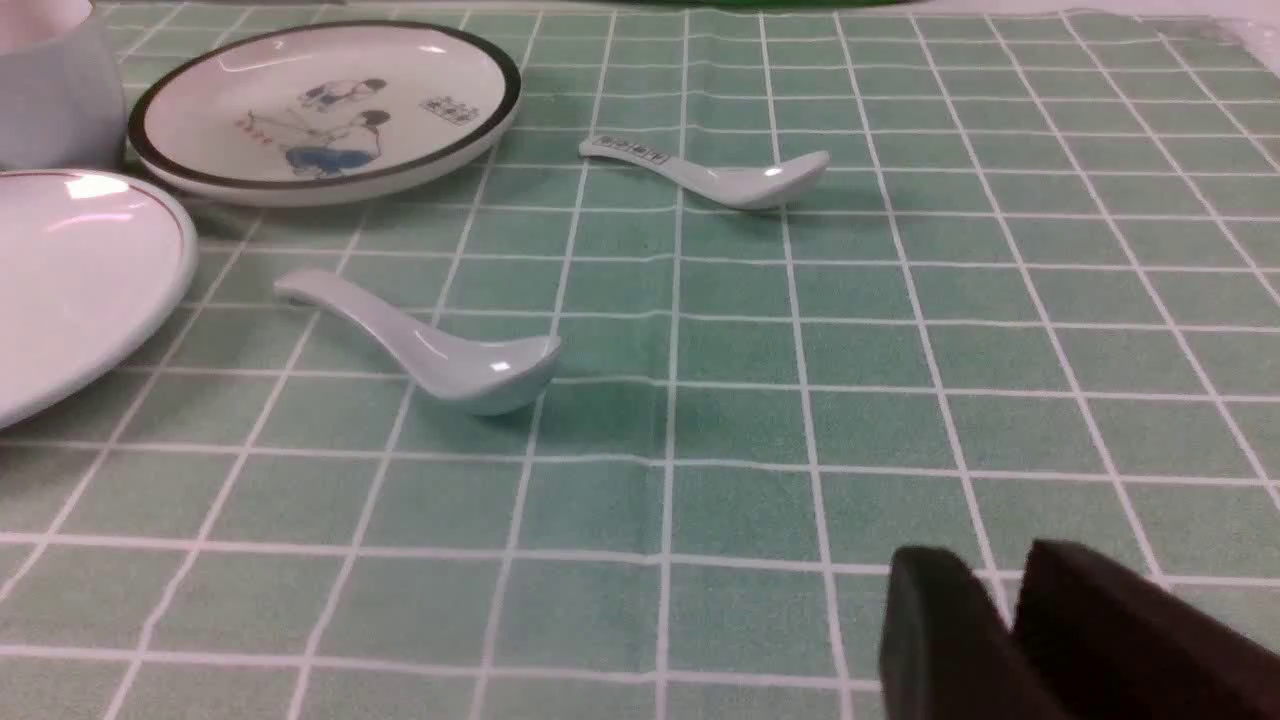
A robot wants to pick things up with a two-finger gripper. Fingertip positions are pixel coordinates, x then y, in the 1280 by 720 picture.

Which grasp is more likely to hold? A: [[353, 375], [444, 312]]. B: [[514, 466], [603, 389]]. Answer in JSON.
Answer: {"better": "A", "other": "slips"}

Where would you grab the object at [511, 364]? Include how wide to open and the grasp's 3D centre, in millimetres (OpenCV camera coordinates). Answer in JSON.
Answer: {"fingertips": [[362, 384], [446, 316]], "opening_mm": 46, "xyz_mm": [-95, -11, 343]}

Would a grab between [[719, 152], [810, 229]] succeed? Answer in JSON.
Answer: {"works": true}

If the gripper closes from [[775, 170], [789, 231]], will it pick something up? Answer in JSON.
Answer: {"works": true}

